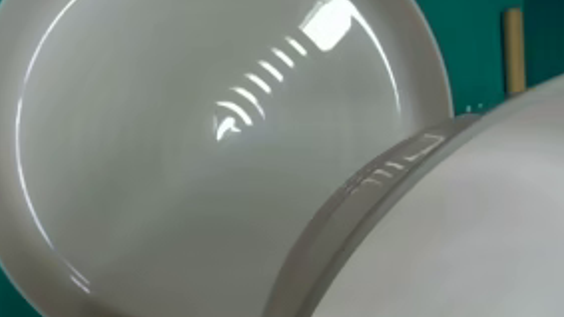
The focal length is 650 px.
For the spot at pixel (76, 20) and the spot at pixel (539, 276), whose distance to the camera is larger? Format: JSON Answer: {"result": "spot at pixel (76, 20)"}
i need the depth for the spot at pixel (122, 120)
(in centimeters) Format: JSON Answer: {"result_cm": 25.6}
Compared with the spot at pixel (130, 172), is the spot at pixel (501, 162) farther from the camera? Format: JSON Answer: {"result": false}
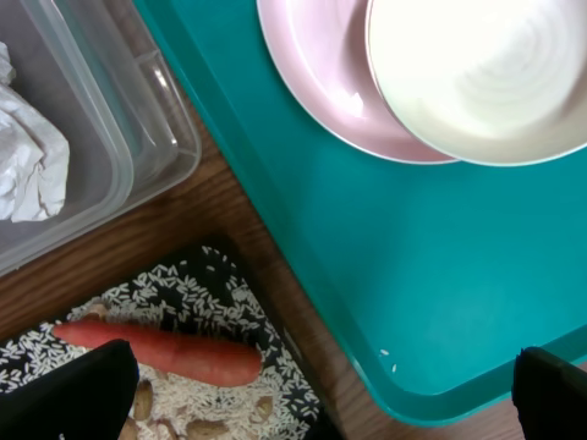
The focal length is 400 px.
i need the depth for the spot at pixel (159, 300)
(in centimeters) Format: JSON Answer: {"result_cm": 27.1}
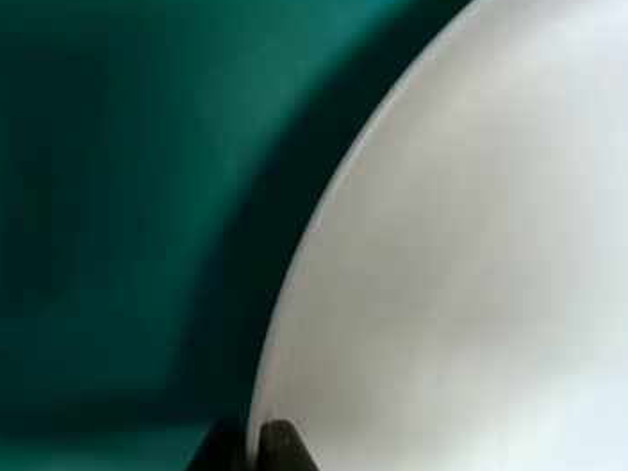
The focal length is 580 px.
i need the depth for the spot at pixel (261, 252)
(in centimeters) Format: JSON Answer: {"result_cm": 9.9}
